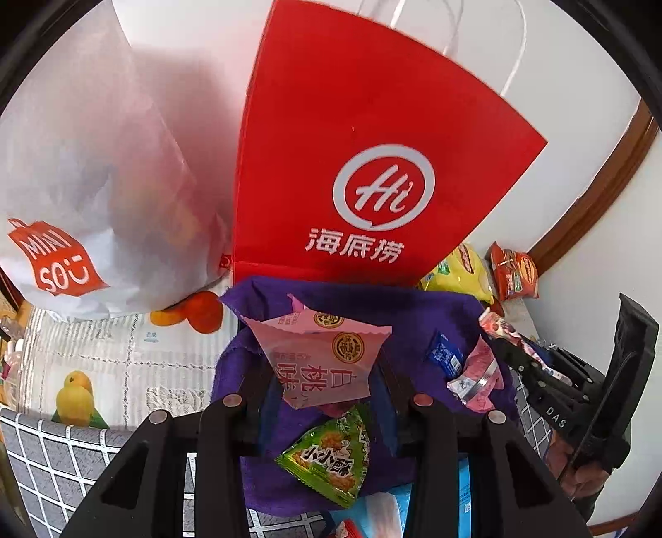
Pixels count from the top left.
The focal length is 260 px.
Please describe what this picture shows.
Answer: A black gripper reaches toward a pink snack packet on a purple cloth, with other packaged snacks nearby and a red paper bag and a white plastic bag standing behind.
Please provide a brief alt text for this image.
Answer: A robotic gripper positioned over snack packets on a purple cloth.
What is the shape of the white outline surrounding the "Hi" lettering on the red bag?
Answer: A circle, resembling a speech bubble
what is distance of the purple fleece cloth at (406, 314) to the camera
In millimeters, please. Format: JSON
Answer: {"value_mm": 306}
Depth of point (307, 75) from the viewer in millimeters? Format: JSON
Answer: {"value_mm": 102}
